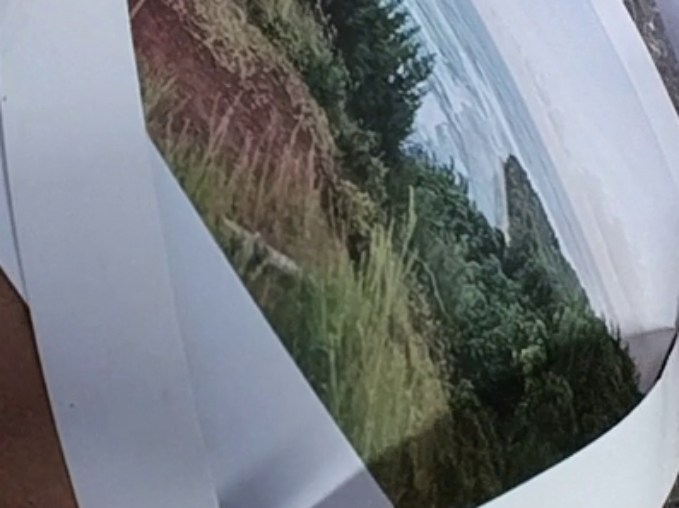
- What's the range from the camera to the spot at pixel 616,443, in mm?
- That's 207 mm.
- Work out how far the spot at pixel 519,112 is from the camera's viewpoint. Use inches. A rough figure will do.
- Around 8 in.
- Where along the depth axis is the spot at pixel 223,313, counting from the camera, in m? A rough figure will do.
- It's 0.11 m away.
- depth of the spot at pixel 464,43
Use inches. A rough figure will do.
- Close to 7 in.
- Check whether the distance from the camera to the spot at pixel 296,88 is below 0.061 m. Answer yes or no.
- No
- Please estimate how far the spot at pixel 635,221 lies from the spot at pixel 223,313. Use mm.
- About 206 mm.
